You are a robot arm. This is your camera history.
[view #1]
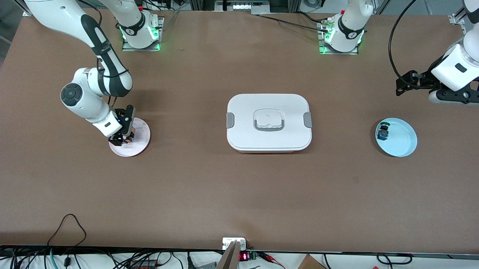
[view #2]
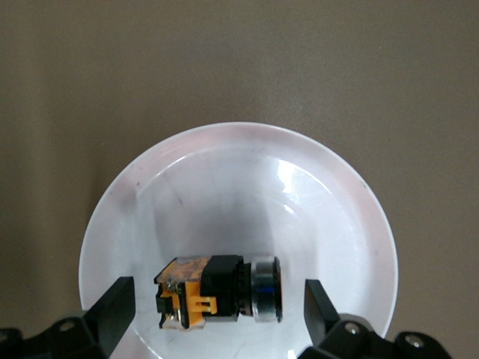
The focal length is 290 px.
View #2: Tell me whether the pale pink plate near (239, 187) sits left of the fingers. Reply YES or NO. NO
